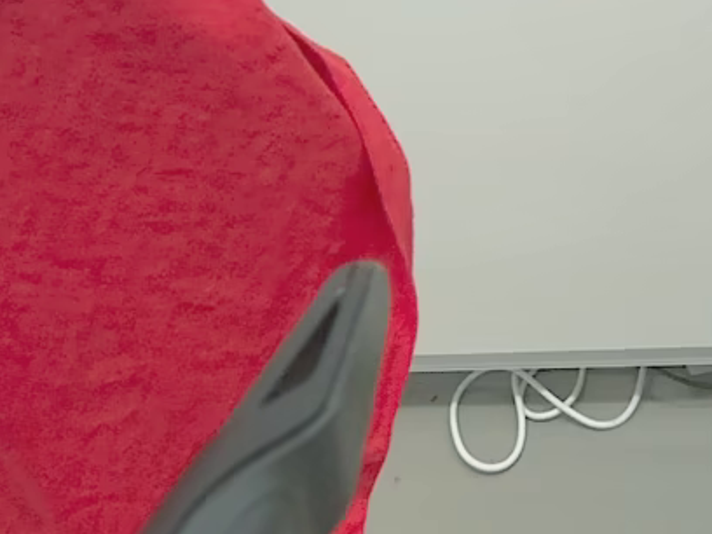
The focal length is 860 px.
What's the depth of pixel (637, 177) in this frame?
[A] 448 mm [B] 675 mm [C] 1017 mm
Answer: B
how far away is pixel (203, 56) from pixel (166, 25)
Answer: 9 mm.
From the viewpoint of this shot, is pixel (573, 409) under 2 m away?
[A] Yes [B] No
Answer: A
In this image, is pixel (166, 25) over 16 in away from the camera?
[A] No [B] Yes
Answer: A
